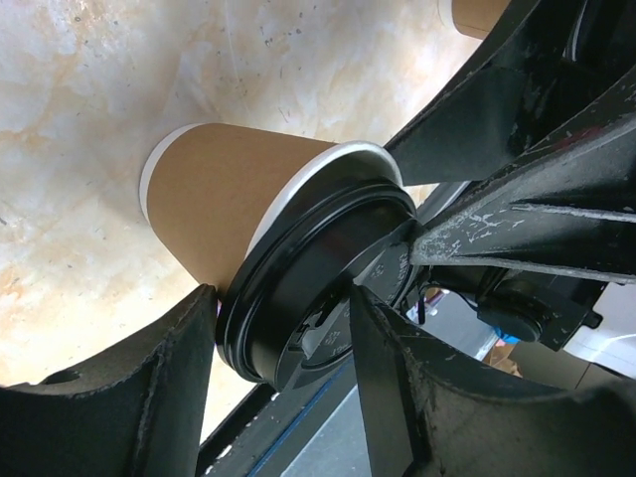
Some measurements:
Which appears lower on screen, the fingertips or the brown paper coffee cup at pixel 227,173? the fingertips
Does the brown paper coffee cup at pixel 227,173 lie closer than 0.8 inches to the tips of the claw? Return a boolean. false
